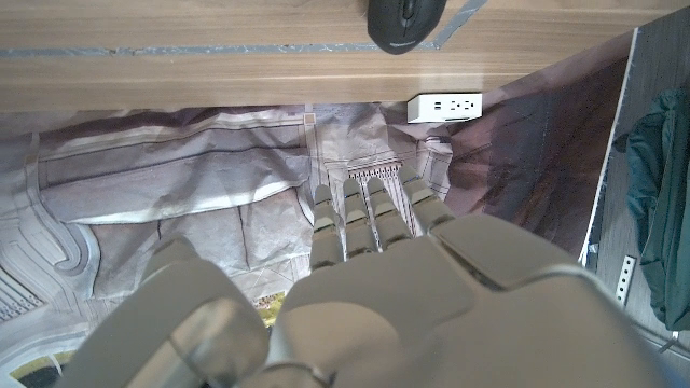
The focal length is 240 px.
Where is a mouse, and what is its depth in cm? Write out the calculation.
Pixel: (406, 23)
Edges: (368, 27), (435, 27)
Size in the image = 435 − 368 = 67 px
True size ≈ 5.3 cm
Distance from the camera = focal length × true size ÷ size in the image = 240 × 5.3 ÷ 67 = 19.0 cm
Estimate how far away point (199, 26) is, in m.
0.229
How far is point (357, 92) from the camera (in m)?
0.463
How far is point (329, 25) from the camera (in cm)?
23.6
